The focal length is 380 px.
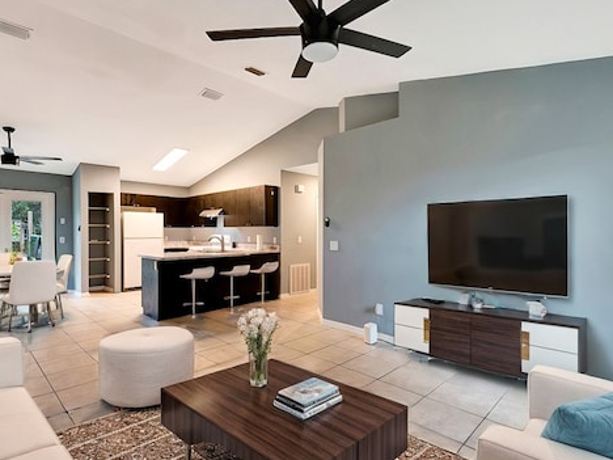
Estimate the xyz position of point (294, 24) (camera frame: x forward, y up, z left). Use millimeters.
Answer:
(3478, 1865, 126)

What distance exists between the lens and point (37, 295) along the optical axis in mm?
4617

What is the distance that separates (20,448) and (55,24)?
12.9 ft

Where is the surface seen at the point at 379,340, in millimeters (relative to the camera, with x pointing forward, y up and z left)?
(4678, -1365, -883)

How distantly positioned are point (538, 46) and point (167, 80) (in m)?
4.20

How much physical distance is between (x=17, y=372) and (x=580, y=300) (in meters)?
4.38

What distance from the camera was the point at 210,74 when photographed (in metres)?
5.10

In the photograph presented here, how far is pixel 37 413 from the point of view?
176 centimetres

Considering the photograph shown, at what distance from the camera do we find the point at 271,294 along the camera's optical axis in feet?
23.9

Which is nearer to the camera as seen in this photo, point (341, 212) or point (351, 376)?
point (351, 376)

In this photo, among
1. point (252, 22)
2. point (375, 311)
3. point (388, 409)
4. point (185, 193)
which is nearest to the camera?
point (388, 409)

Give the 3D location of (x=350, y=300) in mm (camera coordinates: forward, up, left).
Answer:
(5084, -957, -574)

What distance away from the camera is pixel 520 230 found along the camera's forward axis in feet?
12.1

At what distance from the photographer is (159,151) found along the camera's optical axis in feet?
24.3

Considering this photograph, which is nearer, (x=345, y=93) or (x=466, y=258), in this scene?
(x=466, y=258)

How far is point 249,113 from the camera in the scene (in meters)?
6.51

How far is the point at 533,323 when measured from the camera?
3.36m

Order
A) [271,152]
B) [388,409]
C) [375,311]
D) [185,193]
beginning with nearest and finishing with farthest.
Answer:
1. [388,409]
2. [375,311]
3. [271,152]
4. [185,193]

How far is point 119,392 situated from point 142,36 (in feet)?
11.7

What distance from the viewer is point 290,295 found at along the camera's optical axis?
7.58 m

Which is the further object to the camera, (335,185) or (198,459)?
(335,185)

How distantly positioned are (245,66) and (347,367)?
369 cm

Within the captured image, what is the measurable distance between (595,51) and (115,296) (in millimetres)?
8018
